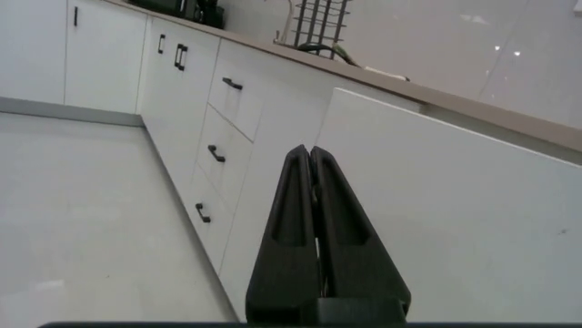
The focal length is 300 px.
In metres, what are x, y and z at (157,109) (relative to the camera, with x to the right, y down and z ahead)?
(-0.729, -0.306, 1.611)

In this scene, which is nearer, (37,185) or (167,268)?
(167,268)

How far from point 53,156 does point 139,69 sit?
0.707 meters

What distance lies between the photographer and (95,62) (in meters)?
1.722

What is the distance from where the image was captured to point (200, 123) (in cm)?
108.2

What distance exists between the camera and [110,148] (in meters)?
1.693

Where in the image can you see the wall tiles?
[509,46]

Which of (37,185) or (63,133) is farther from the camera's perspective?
(63,133)

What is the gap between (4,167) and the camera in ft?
4.265

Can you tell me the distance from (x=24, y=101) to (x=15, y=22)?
41.5 cm

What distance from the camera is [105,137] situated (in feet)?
5.905

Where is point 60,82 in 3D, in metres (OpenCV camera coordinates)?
(-1.334, -0.482, 1.691)

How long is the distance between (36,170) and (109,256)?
710 mm

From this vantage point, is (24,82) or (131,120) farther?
(131,120)

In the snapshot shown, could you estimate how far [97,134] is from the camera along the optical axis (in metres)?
1.809

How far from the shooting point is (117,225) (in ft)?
3.689

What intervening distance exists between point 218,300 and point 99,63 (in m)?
1.588

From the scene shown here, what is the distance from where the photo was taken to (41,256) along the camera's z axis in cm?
91.5
